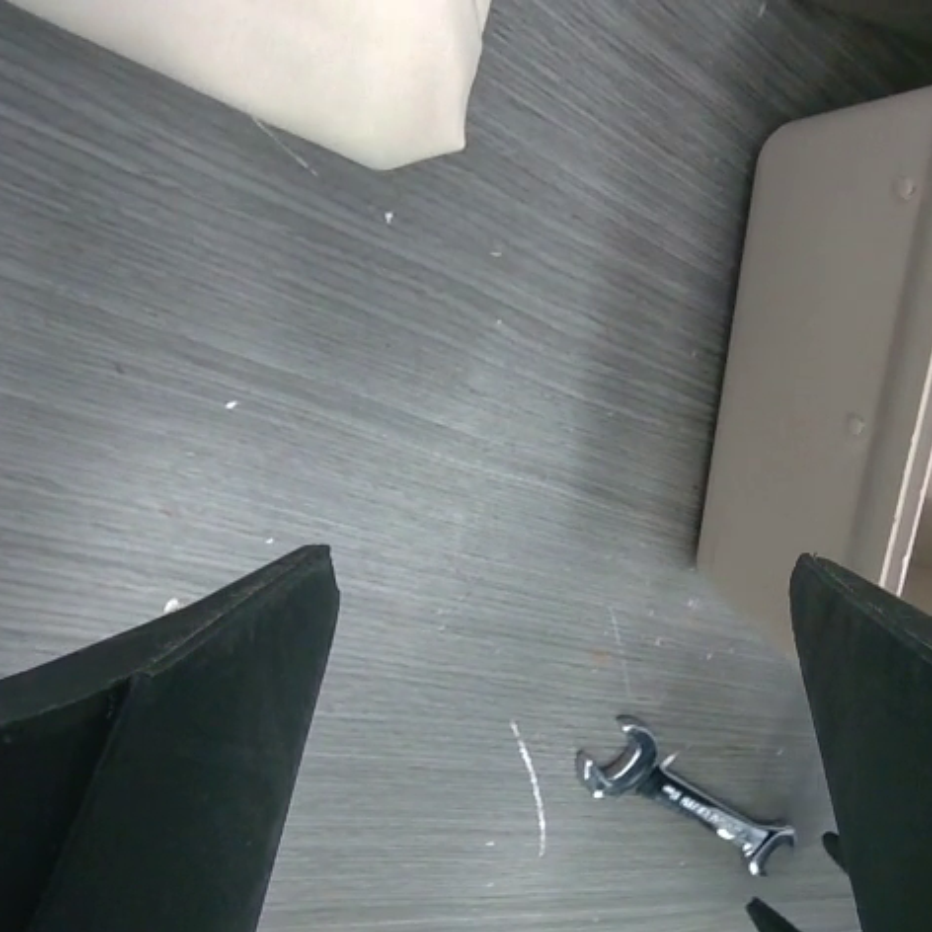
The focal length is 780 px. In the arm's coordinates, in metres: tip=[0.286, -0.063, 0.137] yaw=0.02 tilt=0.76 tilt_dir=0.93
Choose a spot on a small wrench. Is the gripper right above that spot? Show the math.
Small wrench: pixel (636, 771)
Where the gripper would land: (372, 429)
Gap right in the image ≈ 0.115 m
Gap up in the image ≈ -0.179 m
Image right, in the arm's axes = (cos(yaw), sin(yaw)) = (cos(0.02), sin(0.02)) = (1.000, 0.020)
Image up, in the arm's axes = (-sin(yaw), cos(yaw)) = (-0.020, 1.000)
Move = gap right × image right + gap up × image up = 0.115 × (1.000, 0.020) + (-0.179) × (-0.020, 1.000) = (0.119, -0.177) m
Goal = tip + move = (0.286, -0.063) + (0.119, -0.177) = (0.405, -0.240) m
Distance to move = √(0.119² + (-0.177)²) = 0.213 m
Lined up (within 0.02 m)? 0.213 ≥ 0.02, so no
